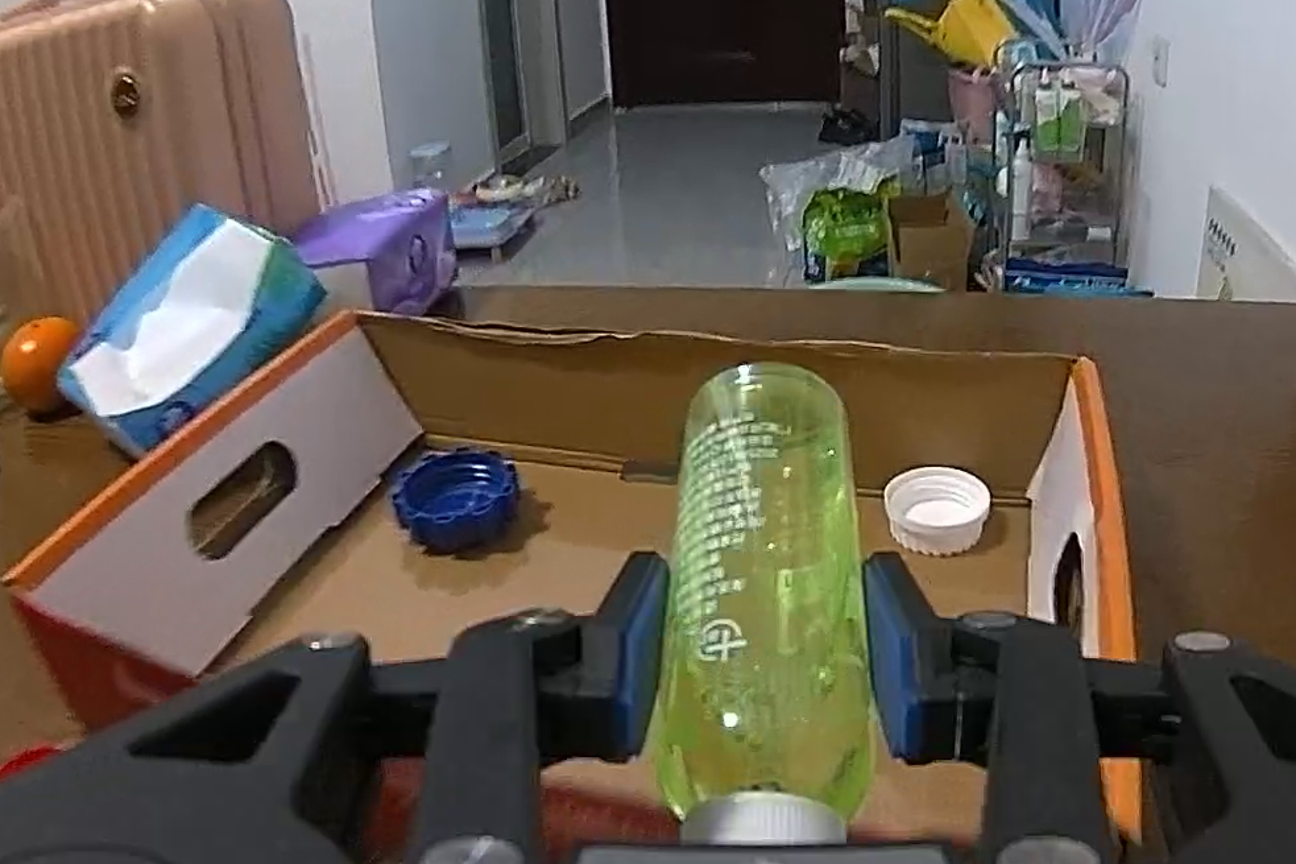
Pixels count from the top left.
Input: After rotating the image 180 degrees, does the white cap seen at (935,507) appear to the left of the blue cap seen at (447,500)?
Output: yes
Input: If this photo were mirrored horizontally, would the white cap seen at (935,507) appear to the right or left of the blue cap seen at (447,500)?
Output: left
